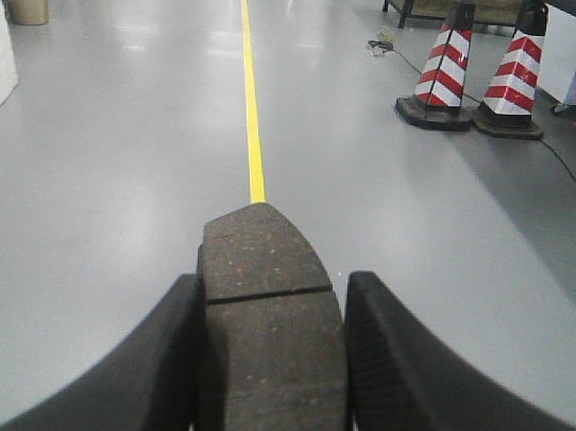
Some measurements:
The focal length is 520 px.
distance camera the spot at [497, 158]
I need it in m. 2.530 metres.
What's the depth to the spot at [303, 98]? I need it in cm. 290.2 centimetres.
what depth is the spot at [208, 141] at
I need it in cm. 232.0 centimetres.
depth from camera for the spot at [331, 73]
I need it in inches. 129.7 inches.
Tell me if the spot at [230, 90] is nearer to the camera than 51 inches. Nope.
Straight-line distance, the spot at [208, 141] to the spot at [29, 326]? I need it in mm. 1181 millimetres.
